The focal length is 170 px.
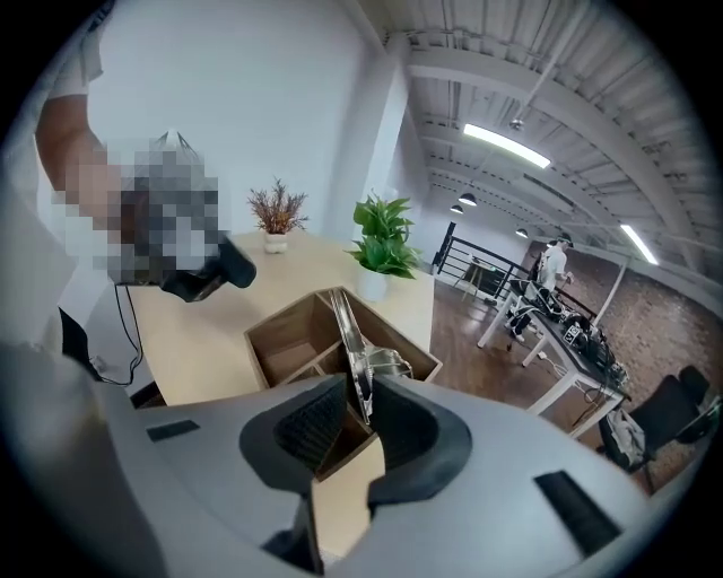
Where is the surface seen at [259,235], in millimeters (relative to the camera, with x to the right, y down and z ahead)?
(-552, -304, 840)

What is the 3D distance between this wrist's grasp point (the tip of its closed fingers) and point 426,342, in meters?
0.35

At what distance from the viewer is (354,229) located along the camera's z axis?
1478 mm

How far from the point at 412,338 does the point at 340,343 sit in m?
0.27

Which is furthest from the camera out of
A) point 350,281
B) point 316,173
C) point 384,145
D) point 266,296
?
point 384,145

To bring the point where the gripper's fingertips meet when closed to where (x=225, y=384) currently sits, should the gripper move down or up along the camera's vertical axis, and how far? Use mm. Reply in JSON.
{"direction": "down", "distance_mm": 91}

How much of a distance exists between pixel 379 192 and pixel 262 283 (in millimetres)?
1580

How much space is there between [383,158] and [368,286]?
1.55 meters

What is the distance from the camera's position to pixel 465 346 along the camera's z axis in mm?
1628

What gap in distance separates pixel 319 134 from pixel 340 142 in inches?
10.75

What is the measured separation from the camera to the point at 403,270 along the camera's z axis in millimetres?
423

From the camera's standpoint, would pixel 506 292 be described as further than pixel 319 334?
Yes

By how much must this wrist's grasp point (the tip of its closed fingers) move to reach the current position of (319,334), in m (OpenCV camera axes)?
(-0.059, 0.020, 0.165)

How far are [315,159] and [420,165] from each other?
354.3 cm

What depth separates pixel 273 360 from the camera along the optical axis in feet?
0.82

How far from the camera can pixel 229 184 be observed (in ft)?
2.10

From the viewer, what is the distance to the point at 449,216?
446.0cm

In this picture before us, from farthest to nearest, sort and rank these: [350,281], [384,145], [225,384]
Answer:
[384,145] → [350,281] → [225,384]

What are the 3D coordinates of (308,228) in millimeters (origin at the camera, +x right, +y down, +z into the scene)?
(-411, -506, 1320)

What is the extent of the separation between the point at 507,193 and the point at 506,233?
4.119 feet

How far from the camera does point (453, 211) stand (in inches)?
172.54

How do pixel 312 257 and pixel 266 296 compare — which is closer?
pixel 266 296

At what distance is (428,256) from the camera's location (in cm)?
496.1

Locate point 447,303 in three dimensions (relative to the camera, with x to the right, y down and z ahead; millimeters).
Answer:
(1397, 201, 2512)

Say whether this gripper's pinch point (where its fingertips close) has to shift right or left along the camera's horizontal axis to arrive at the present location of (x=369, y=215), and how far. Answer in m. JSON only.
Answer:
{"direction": "right", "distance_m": 0.032}

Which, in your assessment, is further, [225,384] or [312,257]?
[312,257]

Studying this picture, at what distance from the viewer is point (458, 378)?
3.999ft
